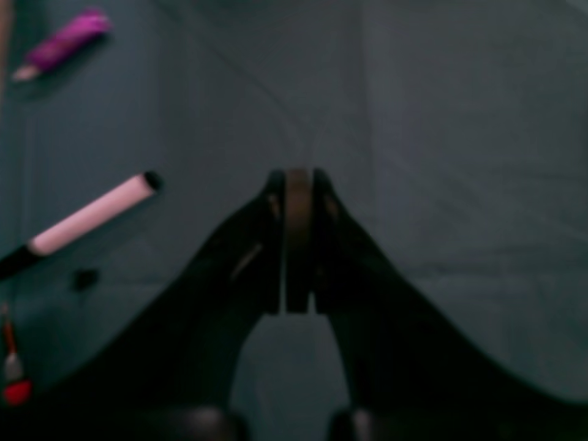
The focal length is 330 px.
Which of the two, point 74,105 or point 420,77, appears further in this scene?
point 74,105

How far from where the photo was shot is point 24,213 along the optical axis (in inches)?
10.55

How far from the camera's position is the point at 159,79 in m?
0.262

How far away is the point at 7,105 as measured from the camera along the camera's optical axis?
28.3 centimetres

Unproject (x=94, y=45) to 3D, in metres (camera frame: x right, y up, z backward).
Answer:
(-0.165, 0.145, -0.277)

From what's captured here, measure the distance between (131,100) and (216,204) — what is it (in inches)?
4.45

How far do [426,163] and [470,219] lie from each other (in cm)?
4.4

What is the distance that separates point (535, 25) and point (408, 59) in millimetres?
81

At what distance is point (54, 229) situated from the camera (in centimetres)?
24.5

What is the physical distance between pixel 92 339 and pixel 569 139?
34.6 centimetres

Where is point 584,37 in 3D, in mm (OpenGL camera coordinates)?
(183, 115, -205)

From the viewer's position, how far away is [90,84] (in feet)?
0.893

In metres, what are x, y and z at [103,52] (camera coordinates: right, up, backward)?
(-0.155, 0.137, -0.274)

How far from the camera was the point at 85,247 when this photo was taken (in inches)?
10.02

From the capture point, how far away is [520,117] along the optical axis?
0.676 feet

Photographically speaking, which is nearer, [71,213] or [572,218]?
[572,218]

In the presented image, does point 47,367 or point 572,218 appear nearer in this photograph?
point 572,218

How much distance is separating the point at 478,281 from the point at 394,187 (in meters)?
0.076

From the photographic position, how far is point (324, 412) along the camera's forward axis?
8.10 inches

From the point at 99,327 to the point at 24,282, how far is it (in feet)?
0.252

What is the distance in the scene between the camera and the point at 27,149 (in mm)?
275
